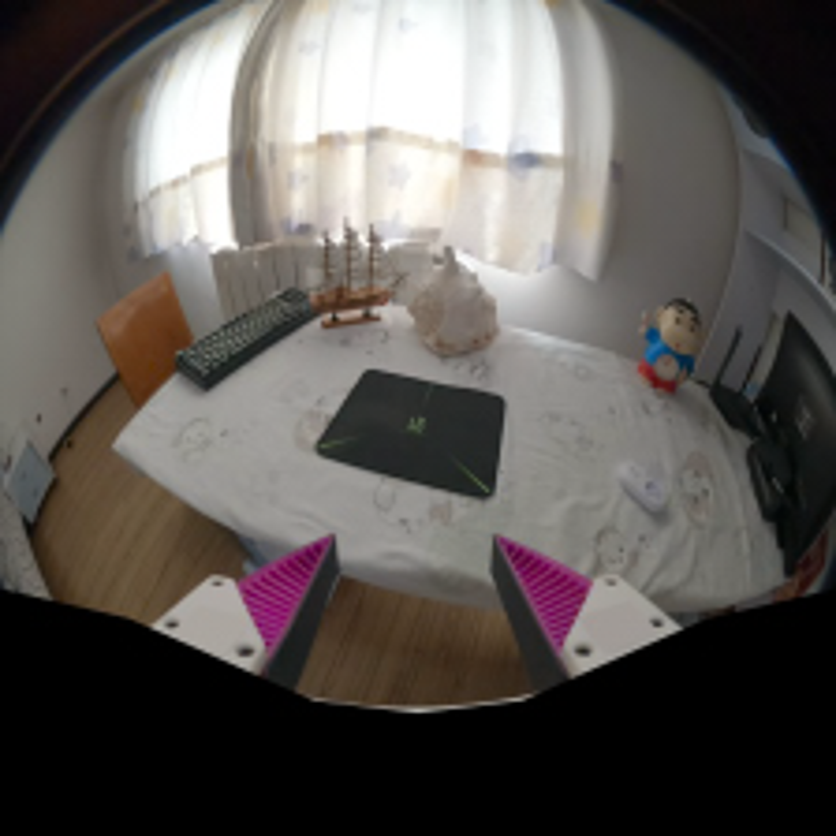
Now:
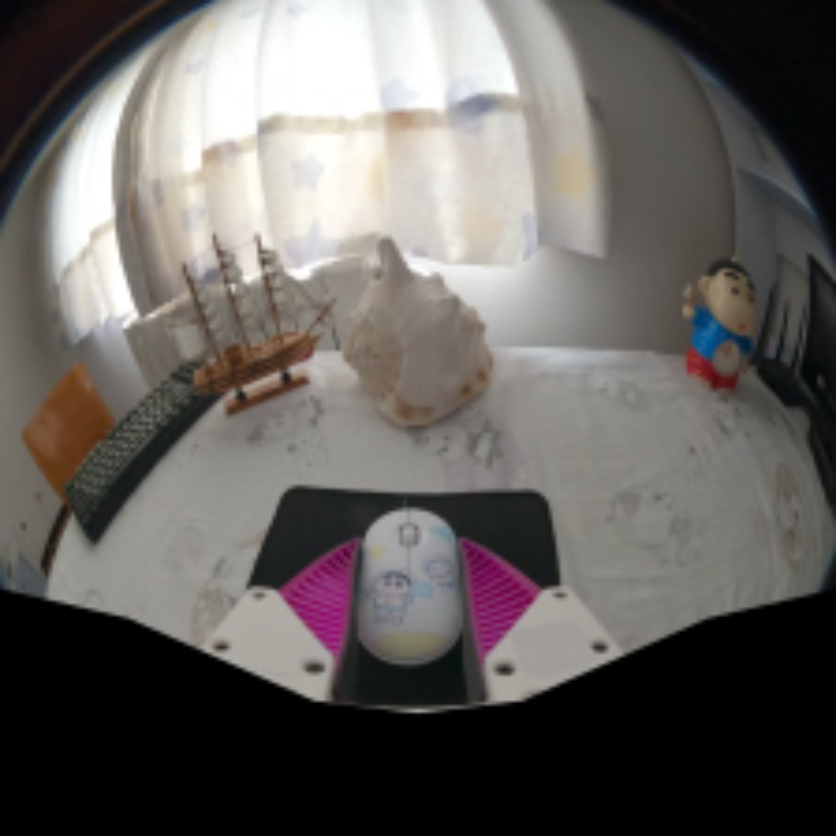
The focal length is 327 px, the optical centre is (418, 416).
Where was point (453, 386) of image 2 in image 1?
[468, 336]
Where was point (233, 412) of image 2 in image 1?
[327, 327]
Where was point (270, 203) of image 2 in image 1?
[369, 191]
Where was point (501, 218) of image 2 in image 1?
[525, 241]
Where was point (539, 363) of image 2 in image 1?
[527, 340]
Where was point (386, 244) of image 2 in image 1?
[448, 249]
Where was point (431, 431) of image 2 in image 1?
[451, 358]
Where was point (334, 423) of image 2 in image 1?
[395, 344]
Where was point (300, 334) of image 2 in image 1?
[382, 288]
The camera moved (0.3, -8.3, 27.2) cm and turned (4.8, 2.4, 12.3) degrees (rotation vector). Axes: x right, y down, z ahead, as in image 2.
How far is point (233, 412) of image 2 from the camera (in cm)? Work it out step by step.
Same point in image 1: (327, 327)
Lens distortion: too large to triangulate
Depth ~ 40.7 cm
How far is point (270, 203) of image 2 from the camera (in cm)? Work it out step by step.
Same point in image 1: (369, 191)
Lens distortion: too large to triangulate
Depth ~ 47.7 cm
